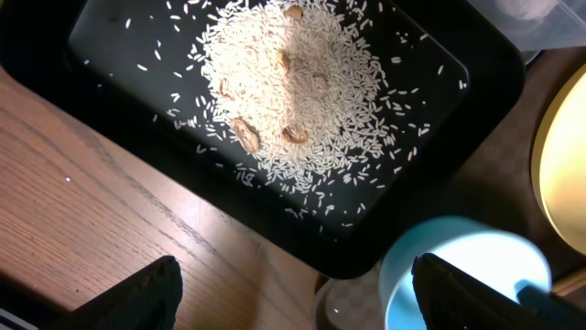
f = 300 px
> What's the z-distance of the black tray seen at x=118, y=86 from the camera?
209 mm.
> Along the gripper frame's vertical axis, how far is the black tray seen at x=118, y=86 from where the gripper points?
30 mm up.
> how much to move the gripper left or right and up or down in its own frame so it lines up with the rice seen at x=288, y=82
4 mm left, 32 mm up.
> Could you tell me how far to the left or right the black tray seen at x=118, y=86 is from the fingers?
125 mm left.
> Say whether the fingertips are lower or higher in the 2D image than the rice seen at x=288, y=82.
Lower.
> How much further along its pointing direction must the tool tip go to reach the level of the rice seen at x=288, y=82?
143 mm.
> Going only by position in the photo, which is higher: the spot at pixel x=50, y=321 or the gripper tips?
The gripper tips.
